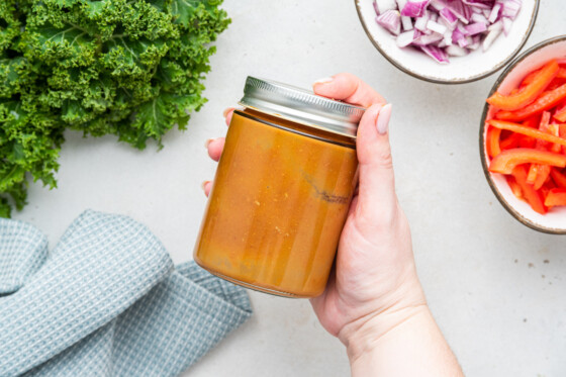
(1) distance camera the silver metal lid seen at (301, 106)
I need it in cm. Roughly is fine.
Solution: 53 cm
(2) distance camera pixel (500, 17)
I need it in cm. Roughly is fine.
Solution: 64 cm
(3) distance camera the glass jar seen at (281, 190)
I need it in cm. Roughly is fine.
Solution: 52 cm
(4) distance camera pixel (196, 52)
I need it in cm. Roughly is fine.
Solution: 66 cm
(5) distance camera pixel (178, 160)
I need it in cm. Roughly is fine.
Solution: 71 cm
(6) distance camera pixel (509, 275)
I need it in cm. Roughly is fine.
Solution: 70 cm
